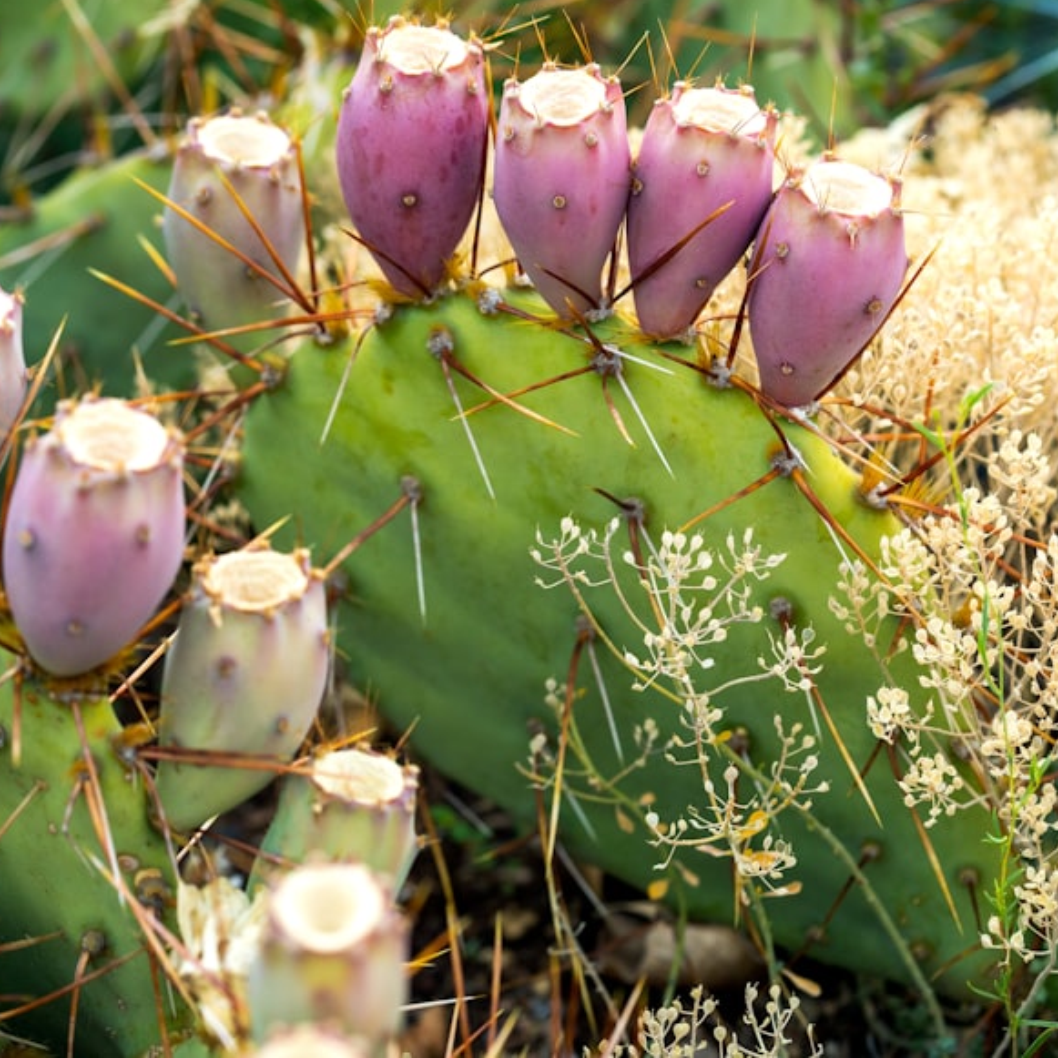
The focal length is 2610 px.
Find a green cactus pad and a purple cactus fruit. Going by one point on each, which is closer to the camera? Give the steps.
Green cactus pad: pixel (529, 636), depth ≈ 57.4 cm
Purple cactus fruit: pixel (241, 676), depth ≈ 47.1 cm
Depths: 47.1 < 57.4
Closer to the camera: purple cactus fruit
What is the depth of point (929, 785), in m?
0.517
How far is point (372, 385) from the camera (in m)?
0.562
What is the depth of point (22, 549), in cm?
46.2
